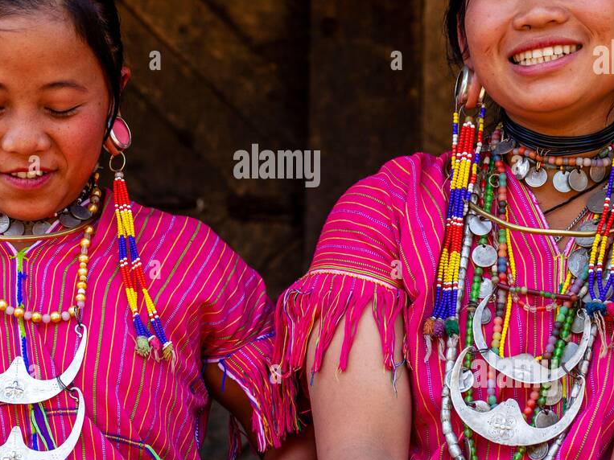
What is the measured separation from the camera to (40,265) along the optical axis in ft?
8.26

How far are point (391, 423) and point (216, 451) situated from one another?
73.9 inches

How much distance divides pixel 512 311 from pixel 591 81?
0.45 meters

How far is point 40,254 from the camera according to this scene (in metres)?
2.54

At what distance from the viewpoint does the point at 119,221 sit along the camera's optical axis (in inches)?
100

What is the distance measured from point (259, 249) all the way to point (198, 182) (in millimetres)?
286

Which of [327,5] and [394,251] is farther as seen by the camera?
[327,5]

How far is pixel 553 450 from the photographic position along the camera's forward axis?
2.31 m

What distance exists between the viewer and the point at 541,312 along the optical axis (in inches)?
95.2

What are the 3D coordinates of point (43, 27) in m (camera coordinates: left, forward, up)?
(0.49, 2.42, 0.37)

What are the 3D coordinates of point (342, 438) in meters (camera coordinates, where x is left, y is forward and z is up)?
(-0.06, 2.34, -0.37)

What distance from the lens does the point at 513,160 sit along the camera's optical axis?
2560 mm

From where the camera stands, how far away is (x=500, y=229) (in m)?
2.51

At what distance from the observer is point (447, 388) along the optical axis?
2.38 metres

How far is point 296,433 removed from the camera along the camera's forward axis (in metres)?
2.59

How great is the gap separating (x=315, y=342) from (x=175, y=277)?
321mm

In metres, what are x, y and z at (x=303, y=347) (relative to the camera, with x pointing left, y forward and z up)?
(0.01, 2.44, -0.22)

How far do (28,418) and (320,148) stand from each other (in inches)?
72.0

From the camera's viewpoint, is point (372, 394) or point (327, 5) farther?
point (327, 5)

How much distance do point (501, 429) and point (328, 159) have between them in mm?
1837
